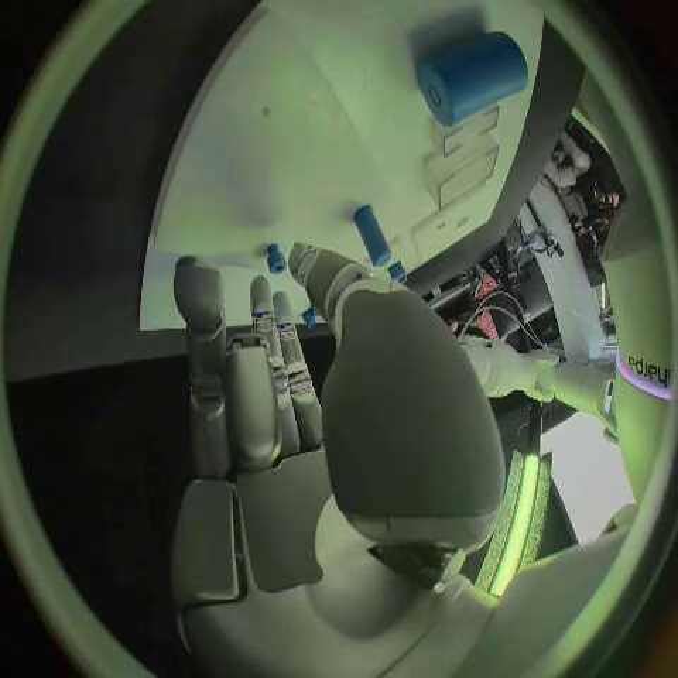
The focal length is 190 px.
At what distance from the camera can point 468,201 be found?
0.180 meters

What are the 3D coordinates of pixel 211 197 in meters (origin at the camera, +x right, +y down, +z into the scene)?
(-0.066, -0.060, 0.078)

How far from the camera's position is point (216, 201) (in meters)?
0.082

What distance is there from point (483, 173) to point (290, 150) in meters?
0.175

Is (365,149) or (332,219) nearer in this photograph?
(365,149)

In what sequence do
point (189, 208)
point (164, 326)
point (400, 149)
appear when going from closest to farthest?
point (189, 208) < point (400, 149) < point (164, 326)

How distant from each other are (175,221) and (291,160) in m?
0.070

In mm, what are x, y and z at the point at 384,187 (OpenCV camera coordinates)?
(41, -99, 134)

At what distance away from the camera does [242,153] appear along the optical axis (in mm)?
70

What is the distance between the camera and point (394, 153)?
10.7 centimetres

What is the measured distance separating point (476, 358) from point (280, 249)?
396 mm

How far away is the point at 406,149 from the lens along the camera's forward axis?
0.348ft

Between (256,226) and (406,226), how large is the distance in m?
0.167

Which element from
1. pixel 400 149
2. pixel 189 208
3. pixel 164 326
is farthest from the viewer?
pixel 164 326

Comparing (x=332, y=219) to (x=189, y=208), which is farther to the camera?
(x=332, y=219)

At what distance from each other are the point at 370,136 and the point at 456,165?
82 mm

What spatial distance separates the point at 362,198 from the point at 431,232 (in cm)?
14.4

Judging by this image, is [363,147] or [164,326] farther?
[164,326]

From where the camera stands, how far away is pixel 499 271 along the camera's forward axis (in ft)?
1.791

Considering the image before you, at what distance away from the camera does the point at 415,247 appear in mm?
255

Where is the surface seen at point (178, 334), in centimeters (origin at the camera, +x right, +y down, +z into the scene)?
(-19.3, -0.4, 18.8)

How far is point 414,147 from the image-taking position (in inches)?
4.17

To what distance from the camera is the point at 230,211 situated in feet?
0.305
